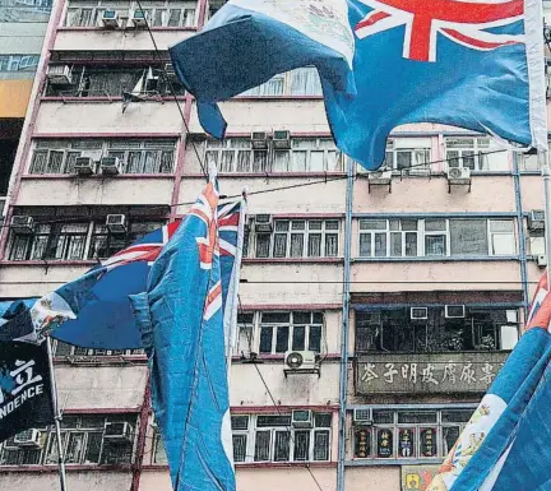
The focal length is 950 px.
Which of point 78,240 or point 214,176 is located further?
point 78,240

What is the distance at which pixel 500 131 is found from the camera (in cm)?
1044

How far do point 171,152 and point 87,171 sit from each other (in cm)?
211

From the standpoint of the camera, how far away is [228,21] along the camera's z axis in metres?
9.87

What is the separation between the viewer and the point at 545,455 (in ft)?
29.8

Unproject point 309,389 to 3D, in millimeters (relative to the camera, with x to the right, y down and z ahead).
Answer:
(710, 3025, 19886)

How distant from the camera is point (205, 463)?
396 inches

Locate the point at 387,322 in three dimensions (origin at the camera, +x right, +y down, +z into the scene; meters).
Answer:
(2.43, 1.67, 20.60)

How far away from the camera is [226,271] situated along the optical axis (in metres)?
12.5

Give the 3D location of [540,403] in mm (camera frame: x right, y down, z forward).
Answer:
(2629, 1571, 9372)

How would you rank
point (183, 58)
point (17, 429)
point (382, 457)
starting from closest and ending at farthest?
point (183, 58) → point (17, 429) → point (382, 457)

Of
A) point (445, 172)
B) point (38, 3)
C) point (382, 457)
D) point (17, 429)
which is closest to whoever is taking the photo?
point (17, 429)

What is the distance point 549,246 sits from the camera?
11032 mm

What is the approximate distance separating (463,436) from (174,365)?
323 centimetres

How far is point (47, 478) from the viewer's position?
19414 millimetres

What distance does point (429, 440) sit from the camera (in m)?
19.1

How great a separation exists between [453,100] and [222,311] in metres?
3.79

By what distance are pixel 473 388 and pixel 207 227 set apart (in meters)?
9.45

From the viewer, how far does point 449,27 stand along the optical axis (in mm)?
11183

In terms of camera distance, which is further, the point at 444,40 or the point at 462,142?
the point at 462,142

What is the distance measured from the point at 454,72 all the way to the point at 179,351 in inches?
178

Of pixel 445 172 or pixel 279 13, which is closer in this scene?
pixel 279 13

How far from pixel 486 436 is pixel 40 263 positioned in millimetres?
14964
